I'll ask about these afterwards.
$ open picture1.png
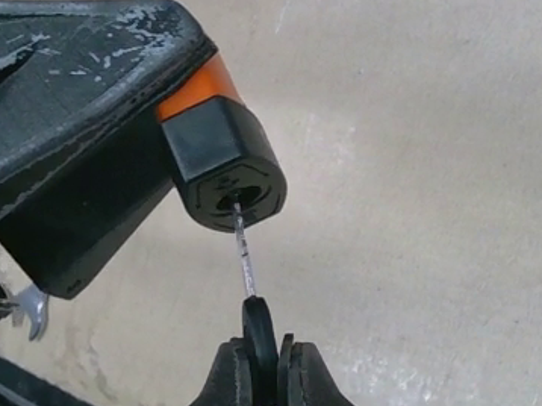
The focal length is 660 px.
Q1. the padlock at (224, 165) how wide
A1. 2.2 cm.

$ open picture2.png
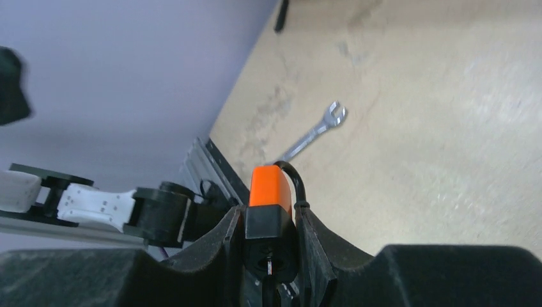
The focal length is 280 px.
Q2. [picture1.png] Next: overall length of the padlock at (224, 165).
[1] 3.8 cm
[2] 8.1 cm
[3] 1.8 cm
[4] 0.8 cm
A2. 1

